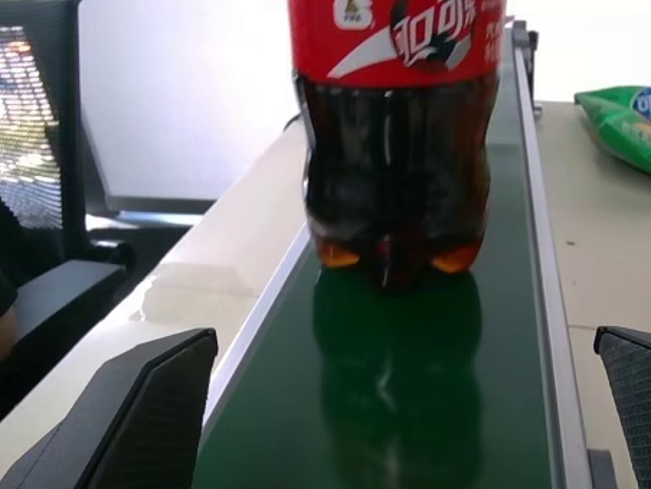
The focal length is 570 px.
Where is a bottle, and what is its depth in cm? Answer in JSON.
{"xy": [395, 20], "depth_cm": 14.5}
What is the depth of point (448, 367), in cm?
15.5
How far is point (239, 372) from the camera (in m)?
0.156
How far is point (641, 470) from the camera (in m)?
0.088
